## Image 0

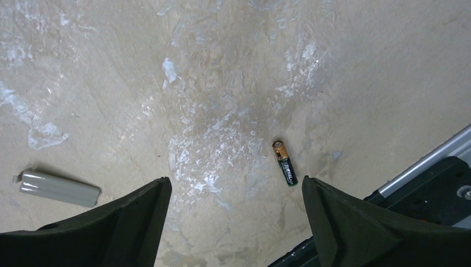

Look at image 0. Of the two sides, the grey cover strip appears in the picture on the left.
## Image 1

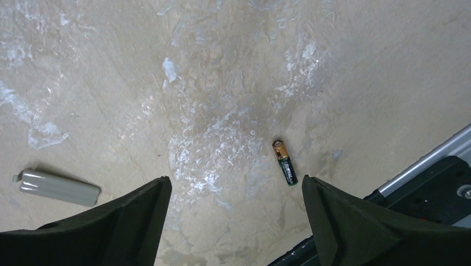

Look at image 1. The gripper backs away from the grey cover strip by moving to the right.
